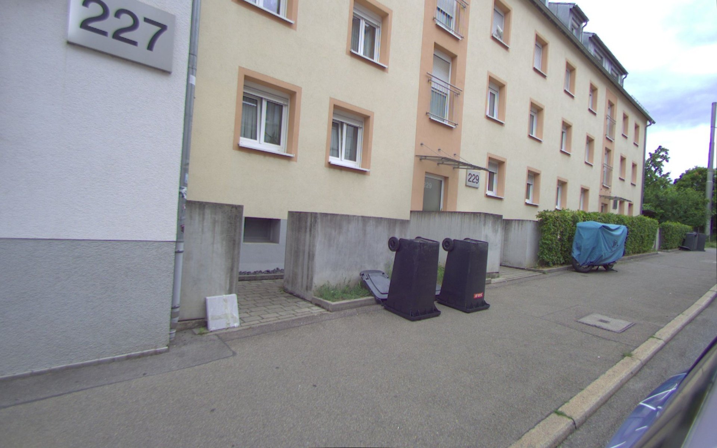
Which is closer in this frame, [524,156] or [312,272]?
[312,272]

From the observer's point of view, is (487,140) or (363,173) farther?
(487,140)

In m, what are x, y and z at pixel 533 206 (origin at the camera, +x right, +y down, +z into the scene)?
(7.26, -0.52, 14.94)

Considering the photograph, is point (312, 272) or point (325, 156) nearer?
point (312, 272)

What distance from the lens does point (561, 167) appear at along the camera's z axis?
16475 millimetres

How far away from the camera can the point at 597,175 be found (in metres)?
19.6

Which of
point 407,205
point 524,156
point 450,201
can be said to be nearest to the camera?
point 407,205

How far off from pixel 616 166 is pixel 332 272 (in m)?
22.9

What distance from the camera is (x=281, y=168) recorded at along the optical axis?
24.8ft

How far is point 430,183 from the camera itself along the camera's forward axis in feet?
37.6

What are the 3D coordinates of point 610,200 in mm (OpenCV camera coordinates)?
(14736, -1068, 21256)

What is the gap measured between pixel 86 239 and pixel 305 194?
510cm

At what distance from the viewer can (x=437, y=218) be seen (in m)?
8.70

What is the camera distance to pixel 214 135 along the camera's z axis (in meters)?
6.66

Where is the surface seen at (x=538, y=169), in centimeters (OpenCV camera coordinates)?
(752, -198, 1509)

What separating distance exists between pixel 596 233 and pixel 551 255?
1.35 m

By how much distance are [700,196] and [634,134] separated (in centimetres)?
976

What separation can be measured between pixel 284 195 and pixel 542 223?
22.9ft

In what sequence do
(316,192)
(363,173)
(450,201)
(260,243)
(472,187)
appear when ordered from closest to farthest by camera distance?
(260,243) < (316,192) < (363,173) < (450,201) < (472,187)

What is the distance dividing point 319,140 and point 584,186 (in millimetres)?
16670

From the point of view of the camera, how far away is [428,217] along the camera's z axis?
8.96 m

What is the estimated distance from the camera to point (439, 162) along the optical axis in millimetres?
10770

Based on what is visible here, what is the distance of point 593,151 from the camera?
64.0 ft
